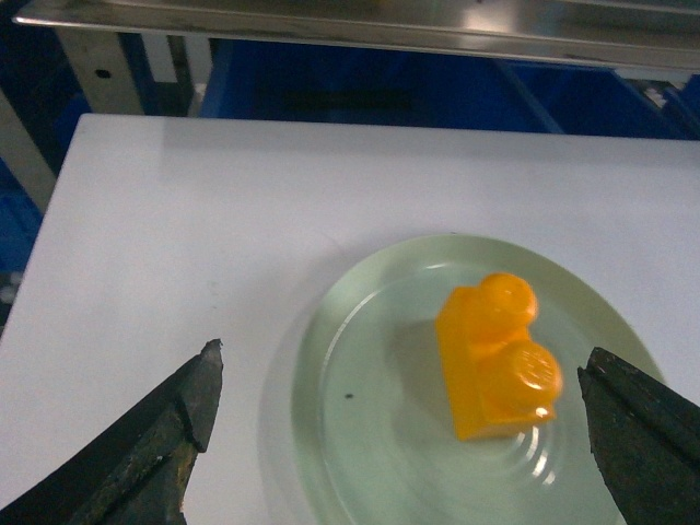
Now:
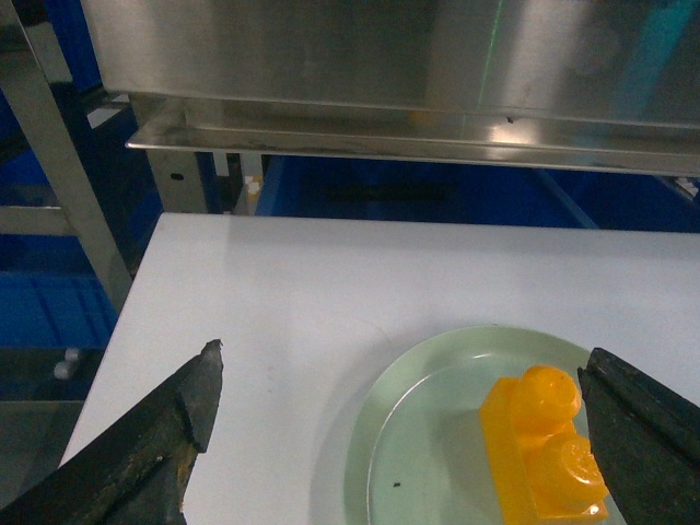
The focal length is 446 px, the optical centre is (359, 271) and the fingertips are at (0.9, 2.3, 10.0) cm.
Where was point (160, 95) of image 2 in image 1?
out of view
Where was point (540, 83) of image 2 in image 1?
out of view
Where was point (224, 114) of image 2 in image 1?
out of view
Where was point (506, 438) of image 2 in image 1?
[460, 347]
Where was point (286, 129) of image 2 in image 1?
[220, 8]
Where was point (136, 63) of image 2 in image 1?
out of view
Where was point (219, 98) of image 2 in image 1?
out of view
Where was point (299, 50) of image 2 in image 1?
out of view
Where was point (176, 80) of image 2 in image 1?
out of view
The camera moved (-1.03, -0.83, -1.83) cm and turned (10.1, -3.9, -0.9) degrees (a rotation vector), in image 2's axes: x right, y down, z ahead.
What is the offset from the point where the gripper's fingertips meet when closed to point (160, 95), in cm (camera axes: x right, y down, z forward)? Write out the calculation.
In image 1: out of view, so can't triangulate
Depth ≈ 23.7 cm
Right of the camera = (x - centre x) * depth / focal length = (160 - 359) * 23.7 / 446 = -10.6 cm
Down from the camera = (y - centre y) * depth / focal length = (95 - 271) * 23.7 / 446 = -9.4 cm
From the fingertips = (right, down, depth) - fingertips = (-10.6, -9.4, 23.7) - (0.9, 2.3, 10.0) = (-11.5, -11.7, 13.7) cm
Would the fingertips close on that exact spot? no
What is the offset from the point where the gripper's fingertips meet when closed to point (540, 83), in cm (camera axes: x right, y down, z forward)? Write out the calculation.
In image 1: out of view, so can't triangulate
Depth ≈ 24.5 cm
Right of the camera ≈ 10.1 cm
Down from the camera ≈ -10.5 cm
From the fingertips = (right, down, depth) - fingertips = (10.1, -10.5, 24.5) - (0.9, 2.3, 10.0) = (9.2, -12.8, 14.5) cm
Would the fingertips close on that exact spot? no
